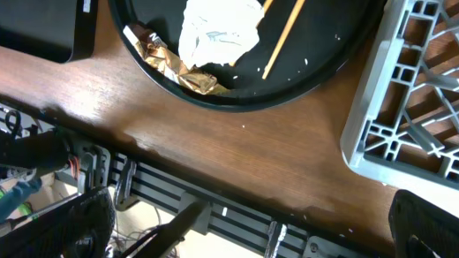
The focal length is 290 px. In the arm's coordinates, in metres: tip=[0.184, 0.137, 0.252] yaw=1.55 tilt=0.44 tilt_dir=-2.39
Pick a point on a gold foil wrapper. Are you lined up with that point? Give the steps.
Gold foil wrapper: at (199, 81)
Going straight down, the gripper lands at: (316, 103)
Offset right in the picture: about -0.140 m
Offset up in the picture: about 0.024 m
Picture right, in the arm's axes = (cos(yaw), sin(yaw)) = (cos(1.55), sin(1.55)) = (0.021, 1.000)
Picture up, in the arm's axes = (-sin(yaw), cos(yaw)) = (-1.000, 0.021)
Move = offset right * picture right + offset up * picture up = -0.140 * (0.021, 1.000) + 0.024 * (-1.000, 0.021) = (-0.027, -0.139) m
Goal = tip + move = (0.184, 0.137) + (-0.027, -0.139) = (0.157, -0.002) m
Distance to move = sqrt((-0.027)^2 + (-0.139)^2) = 0.142 m
Lined up (within 0.02 m)? 0.142 >= 0.02, so no
